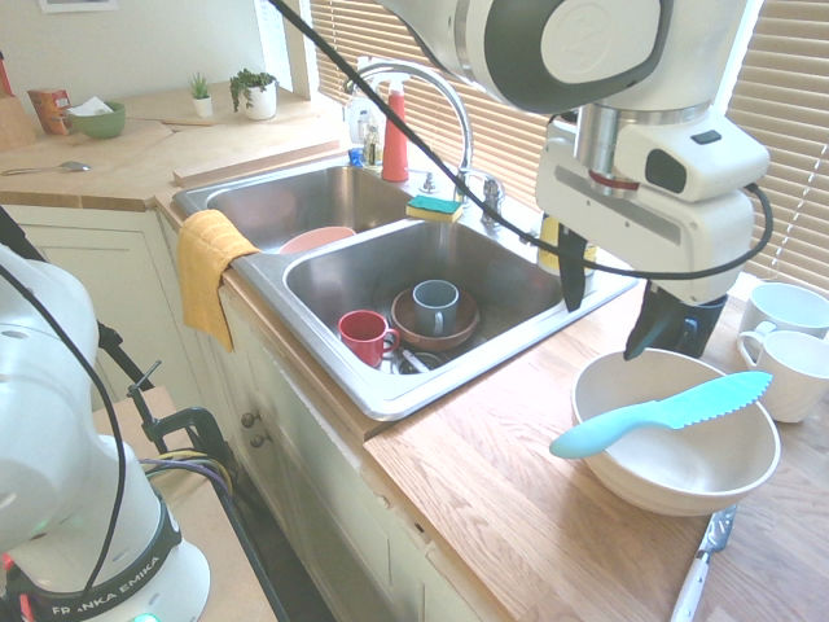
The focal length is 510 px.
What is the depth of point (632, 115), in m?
0.33
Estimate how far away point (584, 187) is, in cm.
43.1
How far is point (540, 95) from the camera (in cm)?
29.1
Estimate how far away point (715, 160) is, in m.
0.31
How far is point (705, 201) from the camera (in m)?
0.32
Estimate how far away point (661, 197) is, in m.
0.34
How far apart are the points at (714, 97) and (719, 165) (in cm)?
5.9
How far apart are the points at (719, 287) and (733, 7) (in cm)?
17.0
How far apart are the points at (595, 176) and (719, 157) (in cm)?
9.2
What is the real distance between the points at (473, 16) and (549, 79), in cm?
5.8
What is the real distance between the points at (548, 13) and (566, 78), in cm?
3.5
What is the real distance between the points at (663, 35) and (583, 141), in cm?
9.7
